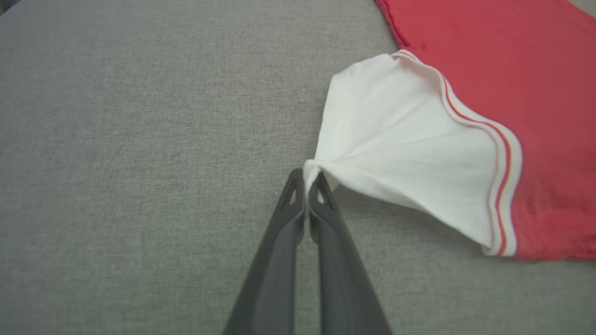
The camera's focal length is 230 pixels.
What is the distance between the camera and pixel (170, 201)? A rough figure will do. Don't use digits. twelve centimetres
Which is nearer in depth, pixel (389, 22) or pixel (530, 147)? pixel (530, 147)
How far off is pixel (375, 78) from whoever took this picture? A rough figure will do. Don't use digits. sixteen centimetres
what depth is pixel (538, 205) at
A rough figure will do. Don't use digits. thirteen centimetres
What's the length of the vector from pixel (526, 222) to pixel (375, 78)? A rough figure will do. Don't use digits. thirteen centimetres
